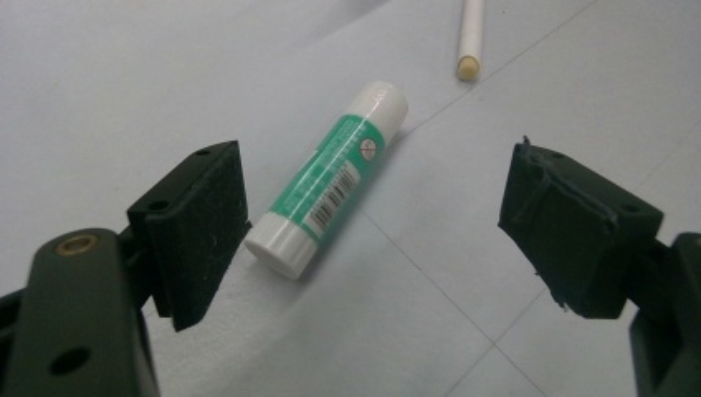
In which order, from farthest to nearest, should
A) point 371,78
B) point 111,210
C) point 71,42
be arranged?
point 71,42
point 371,78
point 111,210

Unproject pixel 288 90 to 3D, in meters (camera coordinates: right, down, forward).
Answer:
(-0.035, -0.062, 0.205)

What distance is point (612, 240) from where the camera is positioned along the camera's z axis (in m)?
0.07

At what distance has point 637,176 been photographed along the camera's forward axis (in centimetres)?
16.6

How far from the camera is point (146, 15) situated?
0.823 ft

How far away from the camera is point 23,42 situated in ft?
0.78

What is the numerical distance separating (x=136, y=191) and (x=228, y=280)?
7.0cm

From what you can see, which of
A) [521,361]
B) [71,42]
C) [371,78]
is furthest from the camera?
[71,42]

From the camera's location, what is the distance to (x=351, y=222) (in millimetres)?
159

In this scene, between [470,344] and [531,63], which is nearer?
[470,344]

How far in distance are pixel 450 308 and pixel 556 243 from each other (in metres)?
0.07

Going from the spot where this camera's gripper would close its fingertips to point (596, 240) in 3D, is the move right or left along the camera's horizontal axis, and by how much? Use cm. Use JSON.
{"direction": "right", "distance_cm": 4.4}

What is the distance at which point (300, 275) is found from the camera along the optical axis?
0.446 ft

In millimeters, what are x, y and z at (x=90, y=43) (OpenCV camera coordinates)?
(-173, -103, 236)

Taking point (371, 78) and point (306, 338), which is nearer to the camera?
point (306, 338)

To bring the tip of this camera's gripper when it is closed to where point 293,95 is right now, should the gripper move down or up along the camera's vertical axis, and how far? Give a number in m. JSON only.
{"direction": "up", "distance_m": 0.054}

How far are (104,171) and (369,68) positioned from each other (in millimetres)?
152

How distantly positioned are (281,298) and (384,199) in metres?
0.06

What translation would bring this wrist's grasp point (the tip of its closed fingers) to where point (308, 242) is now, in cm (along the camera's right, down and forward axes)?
(-2.1, 2.1, 2.7)

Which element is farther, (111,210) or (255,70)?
(255,70)

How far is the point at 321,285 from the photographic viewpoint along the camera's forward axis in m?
0.14

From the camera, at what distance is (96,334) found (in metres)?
0.05

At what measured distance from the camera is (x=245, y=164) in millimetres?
178

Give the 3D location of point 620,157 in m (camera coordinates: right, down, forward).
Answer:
(0.130, -0.020, 0.171)

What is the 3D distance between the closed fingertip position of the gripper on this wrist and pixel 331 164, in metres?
0.04

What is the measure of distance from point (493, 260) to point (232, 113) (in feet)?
0.50

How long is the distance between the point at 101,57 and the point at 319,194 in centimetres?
19.4
